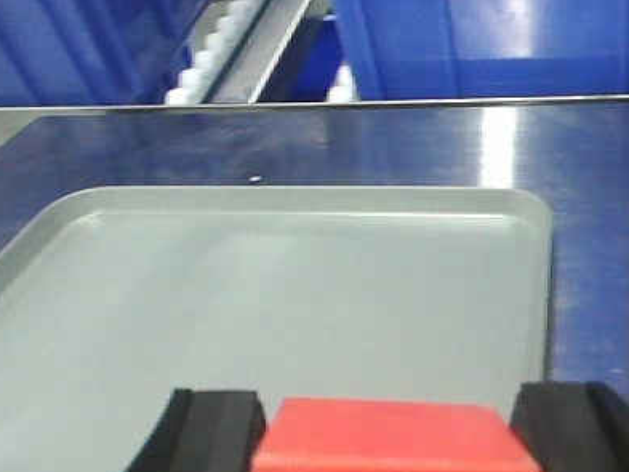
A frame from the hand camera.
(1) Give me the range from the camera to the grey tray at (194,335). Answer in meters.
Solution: About 0.481 m.
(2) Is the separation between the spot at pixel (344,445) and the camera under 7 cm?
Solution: No.
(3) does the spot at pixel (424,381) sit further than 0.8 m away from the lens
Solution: No.
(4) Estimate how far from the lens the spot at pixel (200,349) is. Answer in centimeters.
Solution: About 46.8 cm.
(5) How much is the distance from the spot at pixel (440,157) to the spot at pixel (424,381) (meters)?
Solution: About 0.217 m.
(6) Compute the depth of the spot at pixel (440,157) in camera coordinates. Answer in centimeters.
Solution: About 57.4 cm.
